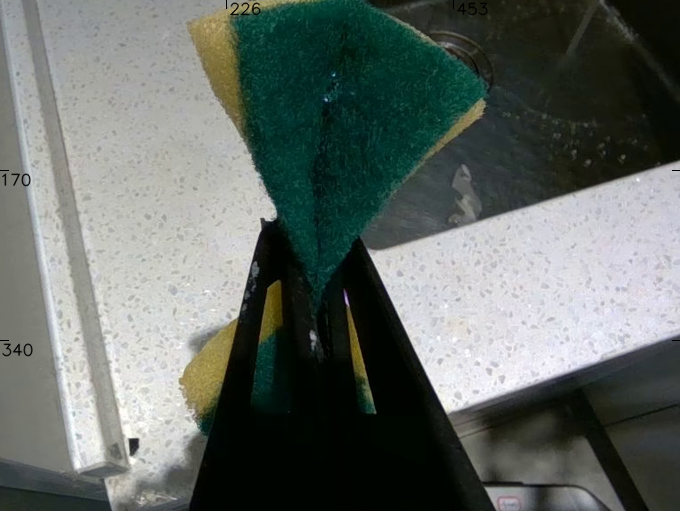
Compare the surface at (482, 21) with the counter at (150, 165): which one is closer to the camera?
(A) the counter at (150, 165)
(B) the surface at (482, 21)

A

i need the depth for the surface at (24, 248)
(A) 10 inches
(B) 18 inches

A

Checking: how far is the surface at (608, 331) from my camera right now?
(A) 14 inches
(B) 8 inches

A

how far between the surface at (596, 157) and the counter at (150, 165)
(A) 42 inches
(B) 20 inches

B

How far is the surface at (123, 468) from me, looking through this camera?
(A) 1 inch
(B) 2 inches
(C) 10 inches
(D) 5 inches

C

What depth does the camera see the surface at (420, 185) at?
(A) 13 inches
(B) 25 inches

B

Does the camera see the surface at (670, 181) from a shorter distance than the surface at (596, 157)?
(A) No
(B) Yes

B

